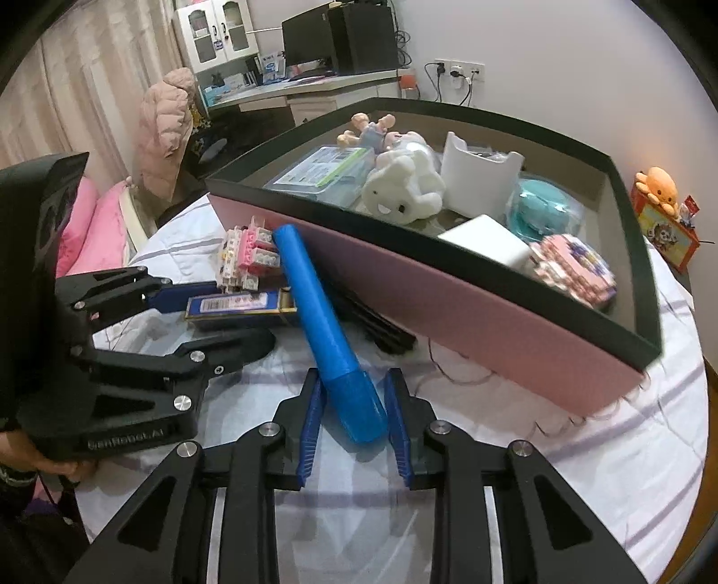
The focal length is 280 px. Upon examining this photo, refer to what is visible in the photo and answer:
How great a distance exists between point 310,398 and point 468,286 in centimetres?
6.8

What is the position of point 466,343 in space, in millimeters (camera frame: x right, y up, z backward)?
(49, -15, -114)

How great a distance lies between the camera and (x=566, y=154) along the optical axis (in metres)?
0.175

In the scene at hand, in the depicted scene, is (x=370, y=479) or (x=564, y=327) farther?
(x=370, y=479)

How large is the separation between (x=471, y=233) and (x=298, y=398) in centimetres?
11.8

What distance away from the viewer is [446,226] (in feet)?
0.570

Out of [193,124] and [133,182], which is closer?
[193,124]

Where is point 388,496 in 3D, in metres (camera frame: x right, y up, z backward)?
(0.014, -0.074, -0.091)

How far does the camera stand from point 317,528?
0.085m

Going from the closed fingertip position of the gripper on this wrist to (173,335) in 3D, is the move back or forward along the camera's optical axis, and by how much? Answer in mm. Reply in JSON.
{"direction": "forward", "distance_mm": 26}

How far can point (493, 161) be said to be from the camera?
0.135 metres

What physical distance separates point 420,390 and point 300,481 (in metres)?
0.071

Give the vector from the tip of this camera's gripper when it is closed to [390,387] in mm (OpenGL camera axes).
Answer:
(13, 6, 26)

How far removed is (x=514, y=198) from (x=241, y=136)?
1958mm

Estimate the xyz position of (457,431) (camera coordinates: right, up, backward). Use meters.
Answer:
(0.031, -0.036, -0.073)

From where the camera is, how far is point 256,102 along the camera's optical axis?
109.1cm

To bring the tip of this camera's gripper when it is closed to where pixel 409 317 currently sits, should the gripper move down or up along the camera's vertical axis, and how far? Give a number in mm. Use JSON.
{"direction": "up", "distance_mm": 32}

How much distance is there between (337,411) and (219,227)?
0.670 feet

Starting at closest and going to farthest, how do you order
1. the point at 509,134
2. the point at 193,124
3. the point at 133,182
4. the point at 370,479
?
the point at 370,479 → the point at 509,134 → the point at 193,124 → the point at 133,182

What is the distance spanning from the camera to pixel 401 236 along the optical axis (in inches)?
3.88

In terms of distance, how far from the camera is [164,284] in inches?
5.56

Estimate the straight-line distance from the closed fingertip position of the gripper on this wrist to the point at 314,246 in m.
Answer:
0.071

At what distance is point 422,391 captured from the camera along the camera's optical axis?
0.117 meters

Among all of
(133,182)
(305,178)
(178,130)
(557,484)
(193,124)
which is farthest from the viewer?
(133,182)

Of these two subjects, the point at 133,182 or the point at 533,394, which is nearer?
the point at 533,394

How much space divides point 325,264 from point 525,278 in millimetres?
97

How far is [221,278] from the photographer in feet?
0.484
